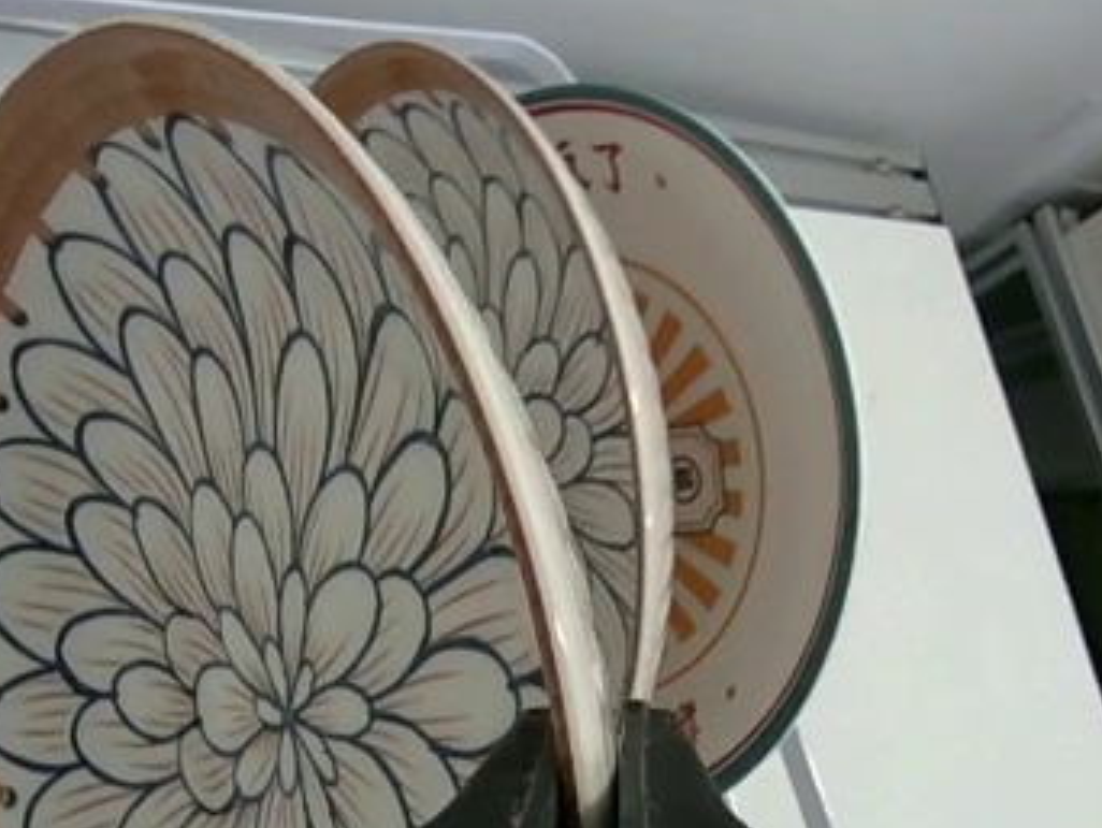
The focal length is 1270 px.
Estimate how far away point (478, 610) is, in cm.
17.1
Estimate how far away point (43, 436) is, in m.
0.226
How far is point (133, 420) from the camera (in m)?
0.216
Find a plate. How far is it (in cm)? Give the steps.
Pixel: (749, 346)
Opposite edges: (658, 106), (792, 716)
Size in pixels = √((792 - 658)² + (716 - 106)²) = 625 px
Actual size ≈ 15.3 cm
Depth = focal length · actual size / size in pixels = 1270 · 15.3 / 625 = 31.1 cm
